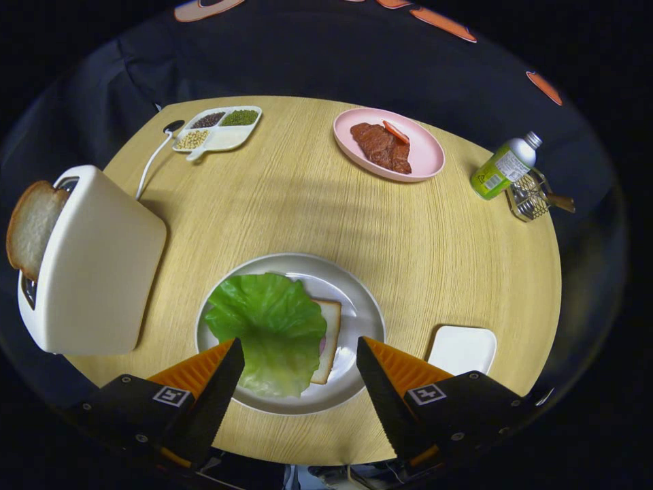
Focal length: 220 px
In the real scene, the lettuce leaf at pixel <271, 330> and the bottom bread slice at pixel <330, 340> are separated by 64 mm, point to point.
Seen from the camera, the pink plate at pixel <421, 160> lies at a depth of 353 mm.
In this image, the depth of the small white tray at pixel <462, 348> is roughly 229 mm.
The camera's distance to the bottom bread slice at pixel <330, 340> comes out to 216 mm.
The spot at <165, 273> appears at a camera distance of 236 mm.
